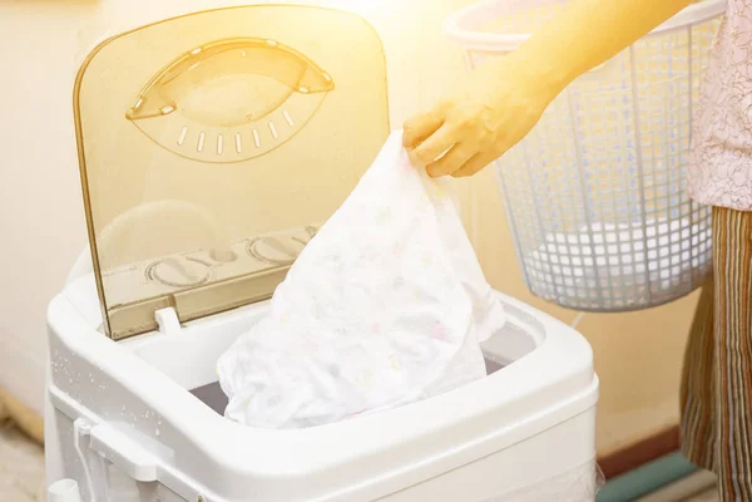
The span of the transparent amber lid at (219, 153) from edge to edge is 0.9 feet.
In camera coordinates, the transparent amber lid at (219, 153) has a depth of 4.8 feet.
